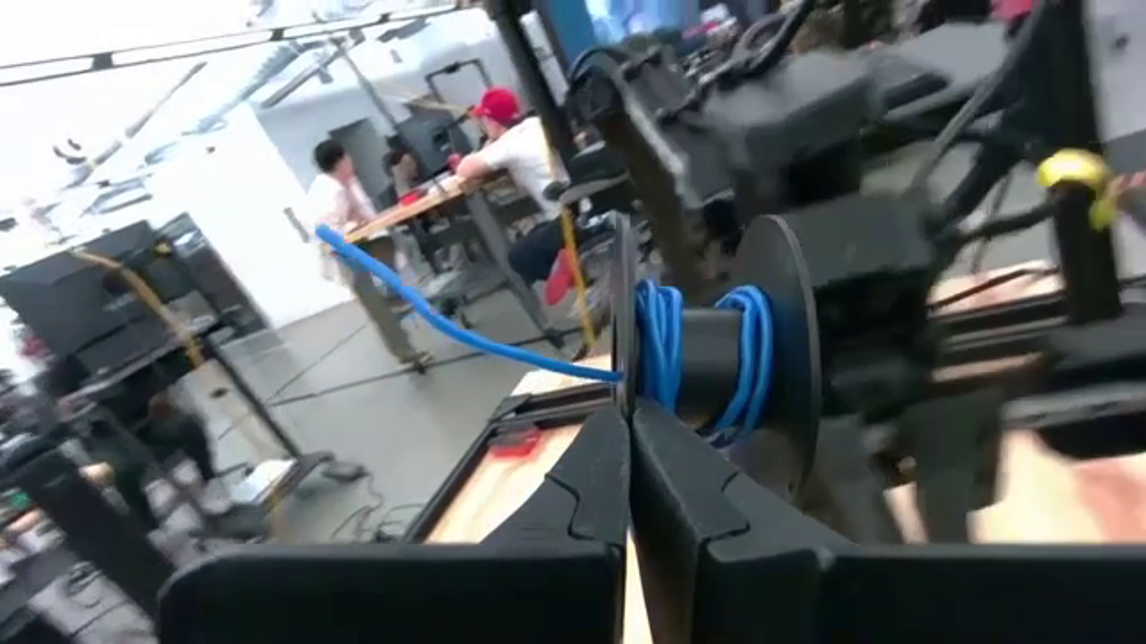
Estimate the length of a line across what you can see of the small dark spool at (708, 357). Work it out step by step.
True size ≈ 2.9 cm
Edge pixels: (706, 425), (711, 311)
Apparent size = sqrt((711 - 706)^2 + (425 - 311)^2) = 114 px
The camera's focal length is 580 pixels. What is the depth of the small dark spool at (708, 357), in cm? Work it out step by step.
Depth = focal length * true size / apparent size = 580 * 2.9 / 114 = 14.8 cm
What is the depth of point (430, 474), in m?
2.48
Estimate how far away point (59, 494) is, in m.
1.48
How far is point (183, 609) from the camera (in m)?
0.03
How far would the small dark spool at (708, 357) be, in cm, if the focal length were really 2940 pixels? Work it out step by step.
Depth = focal length * true size / apparent size = 2940 * 2.9 / 114 = 74.8 cm
